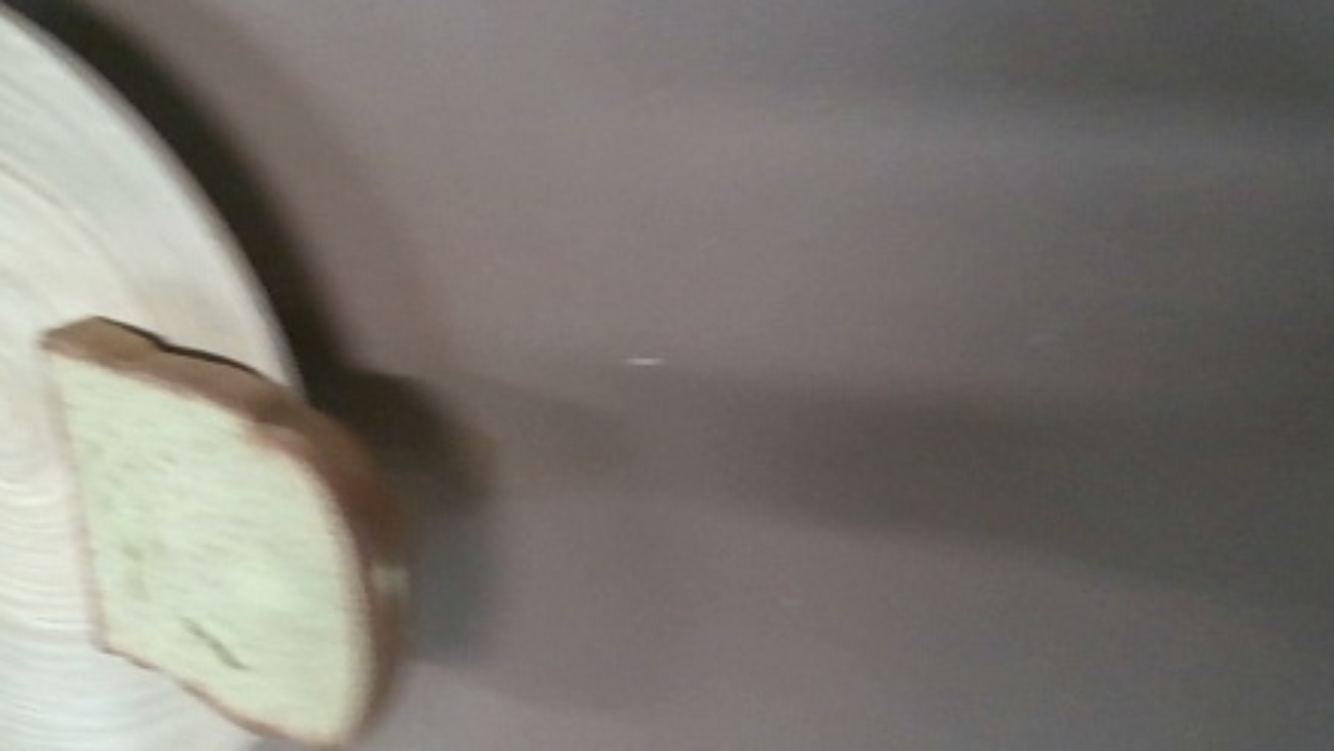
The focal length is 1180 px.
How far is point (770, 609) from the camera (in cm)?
32.2
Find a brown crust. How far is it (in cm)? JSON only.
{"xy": [287, 421], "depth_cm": 28.8}
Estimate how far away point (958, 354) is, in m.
0.271
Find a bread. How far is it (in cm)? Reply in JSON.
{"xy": [238, 521], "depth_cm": 30.1}
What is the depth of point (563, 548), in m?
0.347
